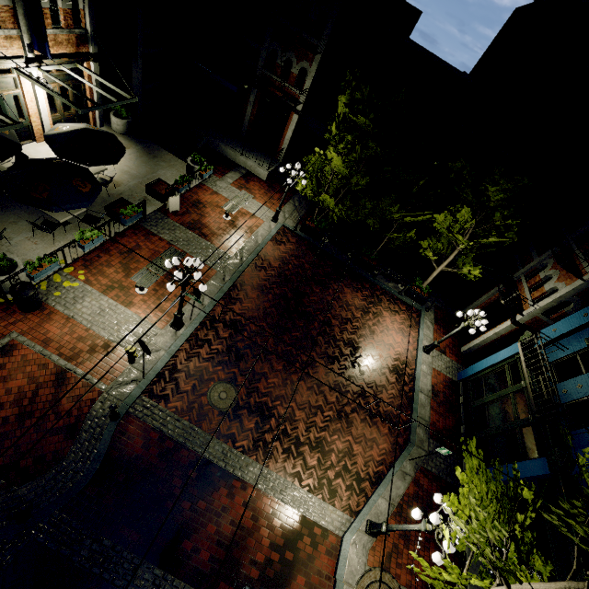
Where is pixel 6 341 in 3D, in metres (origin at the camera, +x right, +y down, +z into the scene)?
(-8.47, 1.40, 8.67)

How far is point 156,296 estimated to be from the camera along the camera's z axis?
37.4 feet

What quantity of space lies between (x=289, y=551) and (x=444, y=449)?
230 inches

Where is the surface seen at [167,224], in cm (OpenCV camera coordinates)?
(-594, -331, 1383)

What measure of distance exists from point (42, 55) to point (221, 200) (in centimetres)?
886

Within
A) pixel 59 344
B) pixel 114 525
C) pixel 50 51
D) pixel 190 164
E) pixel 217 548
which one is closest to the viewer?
pixel 114 525

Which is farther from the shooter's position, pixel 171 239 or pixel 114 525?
pixel 171 239

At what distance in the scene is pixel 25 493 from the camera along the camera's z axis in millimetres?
7086

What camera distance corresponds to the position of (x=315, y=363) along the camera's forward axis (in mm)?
12531

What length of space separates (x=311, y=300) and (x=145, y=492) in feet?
31.8

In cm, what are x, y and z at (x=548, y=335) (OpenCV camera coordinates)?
(1019, 164, 1180)

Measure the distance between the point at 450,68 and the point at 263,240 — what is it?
15.1 m

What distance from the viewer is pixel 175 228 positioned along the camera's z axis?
13.8 m

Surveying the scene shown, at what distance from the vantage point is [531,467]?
9.61 metres

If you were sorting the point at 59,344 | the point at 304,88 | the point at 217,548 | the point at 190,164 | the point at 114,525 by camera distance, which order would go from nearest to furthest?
1. the point at 114,525
2. the point at 217,548
3. the point at 59,344
4. the point at 190,164
5. the point at 304,88

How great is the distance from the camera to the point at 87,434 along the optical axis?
8.16 meters

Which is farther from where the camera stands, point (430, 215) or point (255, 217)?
point (255, 217)

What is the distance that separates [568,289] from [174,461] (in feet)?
53.7

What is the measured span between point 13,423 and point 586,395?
669 inches

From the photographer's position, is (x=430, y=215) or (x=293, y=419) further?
(x=430, y=215)

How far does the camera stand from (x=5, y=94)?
38.4 ft

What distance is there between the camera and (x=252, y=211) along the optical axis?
1688cm

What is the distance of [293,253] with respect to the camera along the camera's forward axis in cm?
1623
